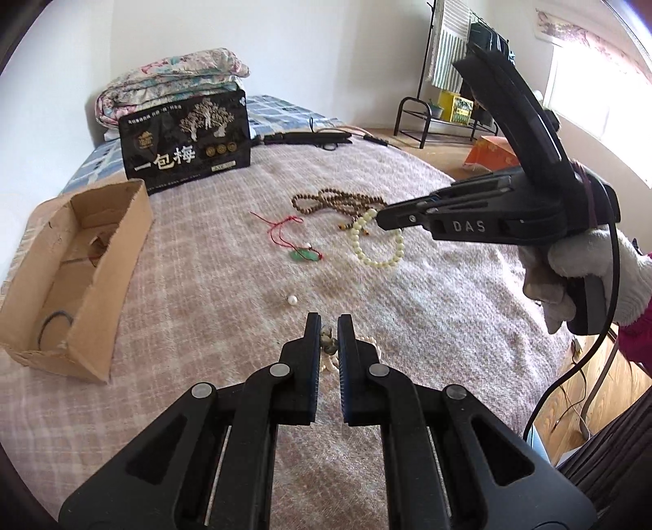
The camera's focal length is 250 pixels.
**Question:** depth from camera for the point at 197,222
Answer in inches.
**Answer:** 11.8

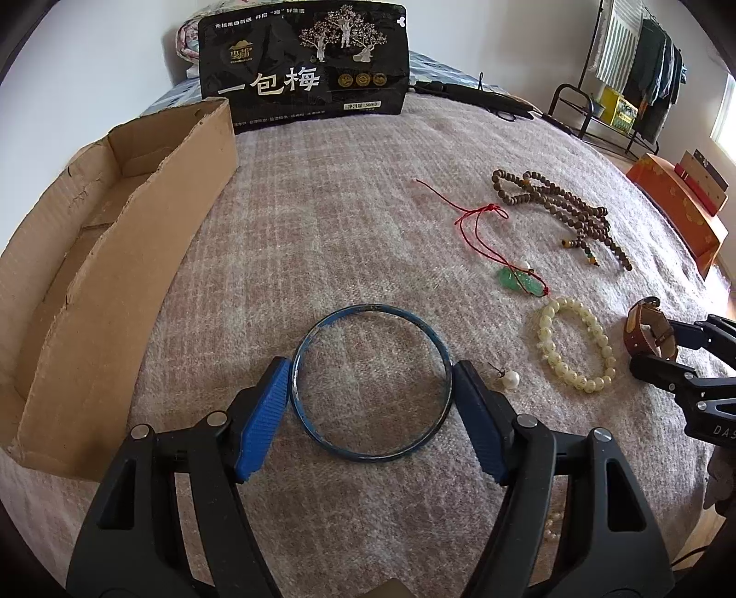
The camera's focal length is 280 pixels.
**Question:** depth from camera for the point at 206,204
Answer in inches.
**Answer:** 6.4

